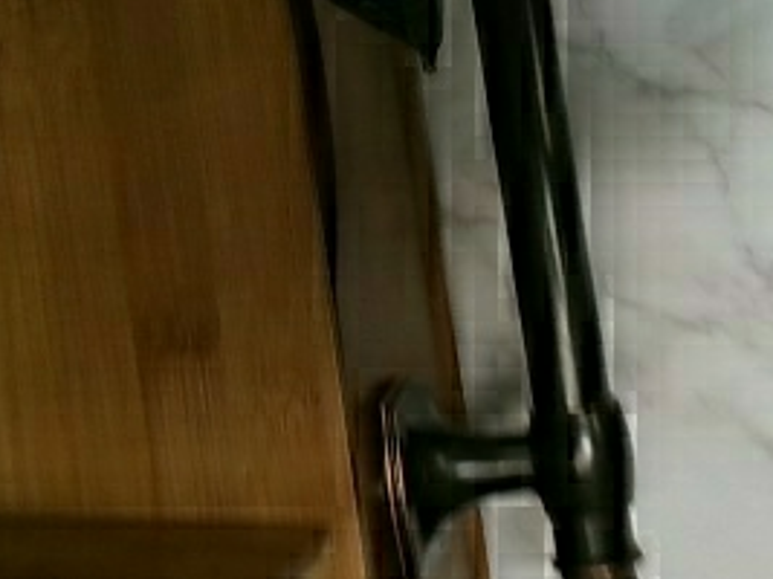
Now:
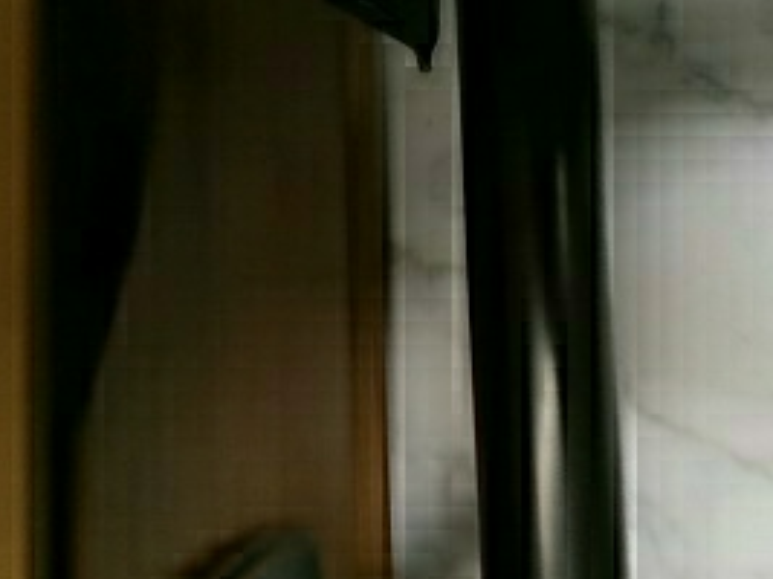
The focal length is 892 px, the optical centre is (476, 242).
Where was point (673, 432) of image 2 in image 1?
[634, 308]
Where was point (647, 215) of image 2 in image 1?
[605, 171]
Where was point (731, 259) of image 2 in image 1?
[661, 194]
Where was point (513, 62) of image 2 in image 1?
[514, 101]
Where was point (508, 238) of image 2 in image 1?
[520, 197]
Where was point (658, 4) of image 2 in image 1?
[598, 31]
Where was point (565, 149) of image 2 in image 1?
[547, 145]
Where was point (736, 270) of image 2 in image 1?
[665, 201]
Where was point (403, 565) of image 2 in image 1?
[469, 413]
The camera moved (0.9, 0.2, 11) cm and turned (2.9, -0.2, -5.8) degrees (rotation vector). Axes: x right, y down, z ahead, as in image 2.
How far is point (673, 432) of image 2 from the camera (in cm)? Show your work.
In image 1: (634, 308)
Lens distortion: small
Corrected for the turn = (634, 308) rotated by (-2.9, 0.2, 5.8) degrees = (628, 370)
Shift in y = 370 − 432 = -62 px
Pixels from centre = 370 − 242 = 128 px
Depth = (focal length × move down − pixels from centre × move ahead) ÷ shift = (892 × 0.2 − 128 × 11) ÷ (-62) = (178.4 − 1408) ÷ (-62) = -1229.6 ÷ (-62) = 19.8 cm
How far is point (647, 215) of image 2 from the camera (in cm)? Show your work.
In image 1: (605, 171)
Lens distortion: small
Corrected for the turn = (605, 171) rotated by (-2.9, 0.2, 5.8) degrees = (612, 230)
Shift in x = 612 − 647 = -35 px
Pixels from centre = 612 − 476 = 136 px
Depth = (focal length × move right − pixels from centre × move ahead) ÷ shift = (892 × 0.9 − 136 × 11) ÷ (-35) = (802.8 − 1496) ÷ (-35) = -693.2 ÷ (-35) = 19.8 cm
